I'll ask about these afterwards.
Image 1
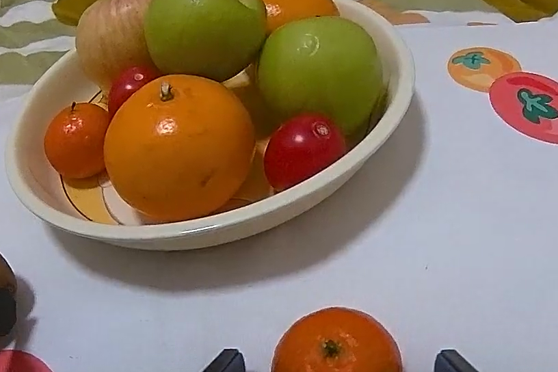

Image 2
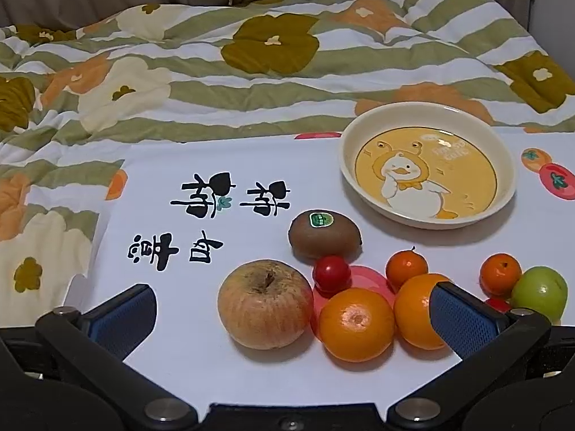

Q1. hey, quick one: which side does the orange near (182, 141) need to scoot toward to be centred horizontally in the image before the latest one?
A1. right

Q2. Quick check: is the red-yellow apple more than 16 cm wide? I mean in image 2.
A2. No.

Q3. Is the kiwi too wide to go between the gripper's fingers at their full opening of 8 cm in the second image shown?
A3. No.

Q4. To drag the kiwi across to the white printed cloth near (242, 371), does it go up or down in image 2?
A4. down

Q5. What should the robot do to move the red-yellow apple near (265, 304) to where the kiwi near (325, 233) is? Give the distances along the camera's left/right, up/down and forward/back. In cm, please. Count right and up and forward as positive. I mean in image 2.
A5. 4.8, 4.3, 7.7

